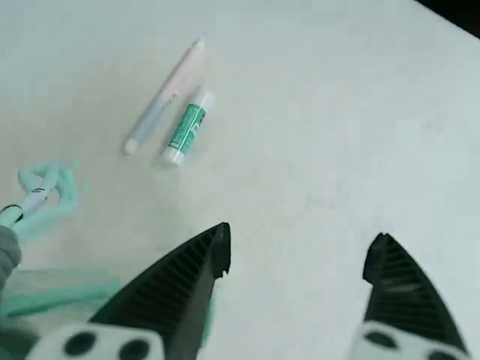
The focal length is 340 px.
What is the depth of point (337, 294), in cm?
32.7
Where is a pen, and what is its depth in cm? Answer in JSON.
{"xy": [181, 78], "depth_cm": 34.4}
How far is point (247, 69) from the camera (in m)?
0.353
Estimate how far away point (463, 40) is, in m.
0.387
